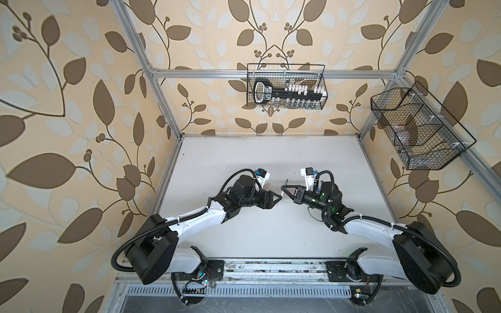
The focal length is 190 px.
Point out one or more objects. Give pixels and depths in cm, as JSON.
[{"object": "black white tool in basket", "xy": [263, 91], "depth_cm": 84.6}, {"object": "aluminium frame back crossbar", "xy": [153, 73], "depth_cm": 92.3}]
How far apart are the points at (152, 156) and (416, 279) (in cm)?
109.9
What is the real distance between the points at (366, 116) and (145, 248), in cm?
123.2
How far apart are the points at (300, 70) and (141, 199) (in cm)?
96.8
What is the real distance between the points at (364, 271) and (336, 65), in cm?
85.4
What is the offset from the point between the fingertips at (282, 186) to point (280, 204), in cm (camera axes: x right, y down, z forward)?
-0.7, 7.5, -0.4
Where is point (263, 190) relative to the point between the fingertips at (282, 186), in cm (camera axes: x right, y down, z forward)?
-8.0, 0.7, -5.9
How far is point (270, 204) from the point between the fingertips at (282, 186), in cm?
10.9
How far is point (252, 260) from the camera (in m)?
0.778
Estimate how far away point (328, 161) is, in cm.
109.4
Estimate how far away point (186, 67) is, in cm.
93.2
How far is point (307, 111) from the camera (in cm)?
112.9
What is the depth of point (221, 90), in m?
1.020
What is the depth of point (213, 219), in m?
0.560
